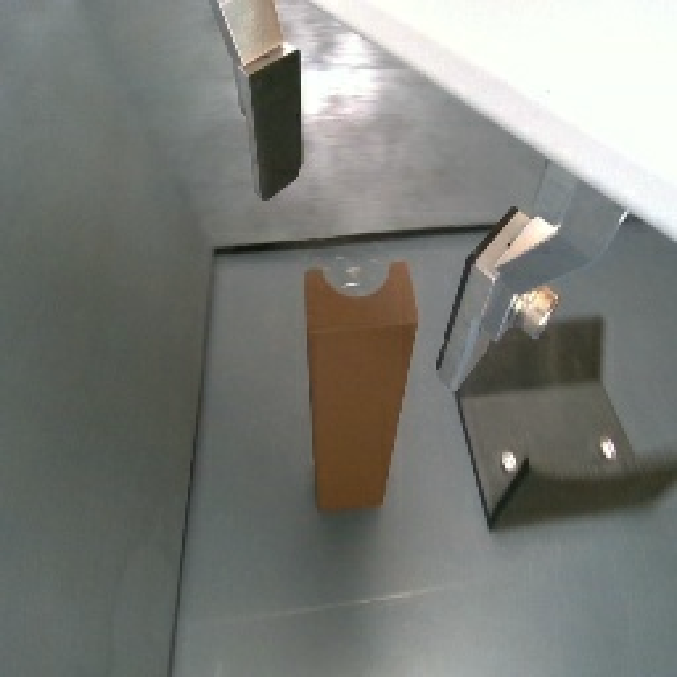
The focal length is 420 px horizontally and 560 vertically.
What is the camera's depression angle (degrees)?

52

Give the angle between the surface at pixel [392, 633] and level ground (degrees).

0

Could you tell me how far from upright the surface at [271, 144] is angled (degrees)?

3

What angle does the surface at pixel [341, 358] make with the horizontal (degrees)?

90

